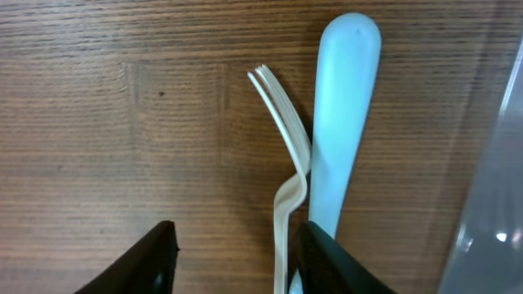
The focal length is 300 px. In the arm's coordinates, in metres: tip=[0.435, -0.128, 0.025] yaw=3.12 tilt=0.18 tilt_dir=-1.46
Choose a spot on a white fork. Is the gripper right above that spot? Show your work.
White fork: pixel (289, 197)
Going straight down, the gripper lands at: (240, 184)
Error right in the picture: about 0.021 m
Error up in the picture: about -0.004 m
Picture right, in the arm's axes = (cos(yaw), sin(yaw)) = (cos(3.12), sin(3.12)) = (-1.000, 0.022)
Picture up, in the arm's axes = (-sin(yaw), cos(yaw)) = (-0.022, -1.000)
Move = error right * picture right + error up * picture up = 0.021 * (-1.000, 0.022) + (-0.004) * (-0.022, -1.000) = (-0.021, 0.004) m
Target = tip + move = (0.435, -0.128) + (-0.021, 0.004) = (0.414, -0.124) m
Length of the move = sqrt((-0.021)^2 + 0.004^2) = 0.021 m
Lined up (within 0.02 m)? 0.021 >= 0.02, so no
